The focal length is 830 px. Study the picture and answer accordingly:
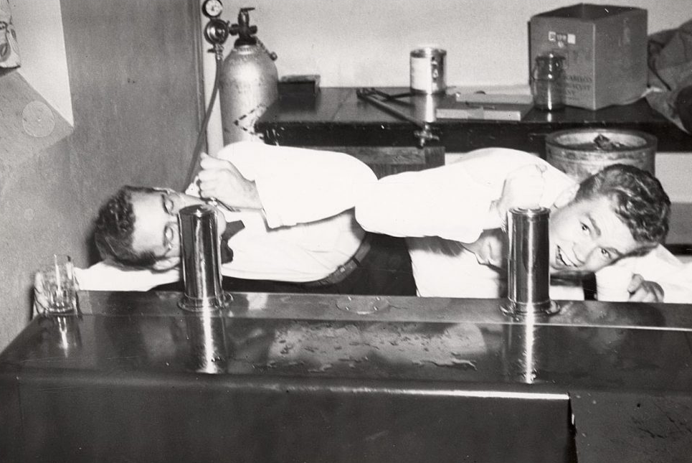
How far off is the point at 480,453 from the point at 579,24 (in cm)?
219

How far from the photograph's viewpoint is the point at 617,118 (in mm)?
2893

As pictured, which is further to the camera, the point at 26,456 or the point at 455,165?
the point at 455,165

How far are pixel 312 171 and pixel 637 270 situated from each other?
0.75 m

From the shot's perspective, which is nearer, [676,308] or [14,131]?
[676,308]

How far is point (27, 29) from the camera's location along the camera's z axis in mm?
2234

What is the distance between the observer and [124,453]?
1.19 metres

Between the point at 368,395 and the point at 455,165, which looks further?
the point at 455,165

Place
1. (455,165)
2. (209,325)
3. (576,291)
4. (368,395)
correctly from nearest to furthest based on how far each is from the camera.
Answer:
(368,395) → (209,325) → (576,291) → (455,165)

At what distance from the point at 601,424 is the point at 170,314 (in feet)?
2.31

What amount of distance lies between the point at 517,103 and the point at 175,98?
1.31 metres

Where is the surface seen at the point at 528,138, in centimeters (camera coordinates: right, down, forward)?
(66, -33, 301)

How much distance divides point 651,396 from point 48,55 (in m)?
1.83

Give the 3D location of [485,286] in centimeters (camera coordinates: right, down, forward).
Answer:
(30, 12, 177)

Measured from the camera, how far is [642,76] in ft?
10.3

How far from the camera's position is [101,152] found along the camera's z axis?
8.40 feet

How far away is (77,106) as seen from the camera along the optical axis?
2.38 metres

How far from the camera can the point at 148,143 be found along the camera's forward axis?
9.72 ft

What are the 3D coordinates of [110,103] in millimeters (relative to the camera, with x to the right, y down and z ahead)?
(-742, -405, 2626)

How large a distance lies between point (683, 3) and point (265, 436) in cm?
300

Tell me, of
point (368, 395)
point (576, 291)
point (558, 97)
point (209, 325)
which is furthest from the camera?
point (558, 97)

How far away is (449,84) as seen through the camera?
11.9 ft

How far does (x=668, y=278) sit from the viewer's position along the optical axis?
180 cm
